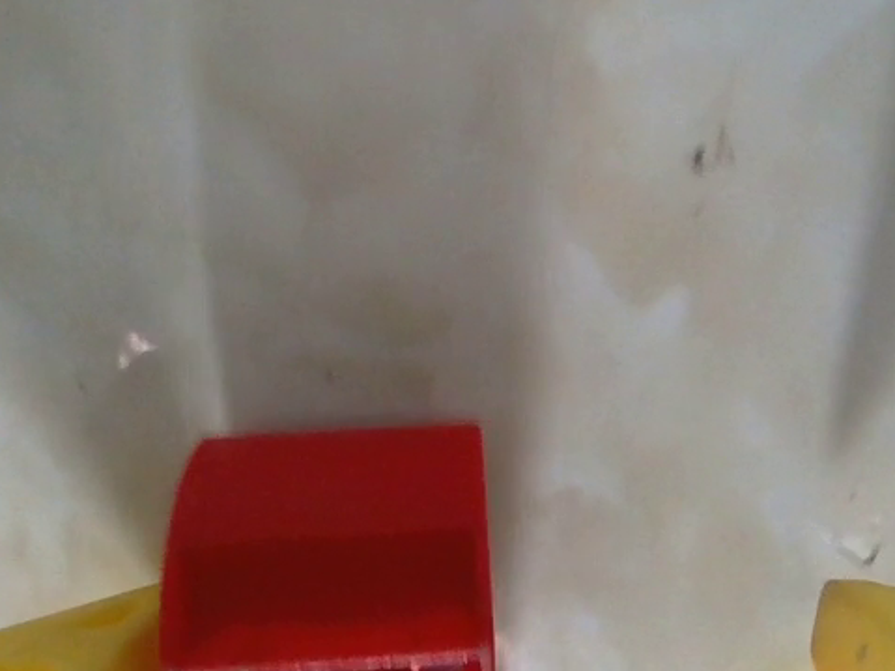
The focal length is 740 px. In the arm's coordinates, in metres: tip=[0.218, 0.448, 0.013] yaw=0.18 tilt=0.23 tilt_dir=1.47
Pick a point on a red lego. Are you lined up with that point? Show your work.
Red lego: at (327, 604)
Where the gripper would land: (521, 603)
Gap right in the image ~ -0.021 m
Gap up in the image ~ 0.013 m
Image right, in the arm's axes = (cos(yaw), sin(yaw)) = (cos(0.18), sin(0.18)) = (0.984, 0.179)
Image up, in the arm's axes = (-sin(yaw), cos(yaw)) = (-0.179, 0.984)
Move = gap right * image right + gap up * image up = -0.021 * (0.984, 0.179) + 0.013 * (-0.179, 0.984) = (-0.023, 0.009) m
Goal = tip + move = (0.218, 0.448) + (-0.023, 0.009) = (0.195, 0.457) m
Distance to move = sqrt((-0.023)**2 + 0.009**2) = 0.025 m
Lined up (within 0.02 m)? 0.025 >= 0.02, so no
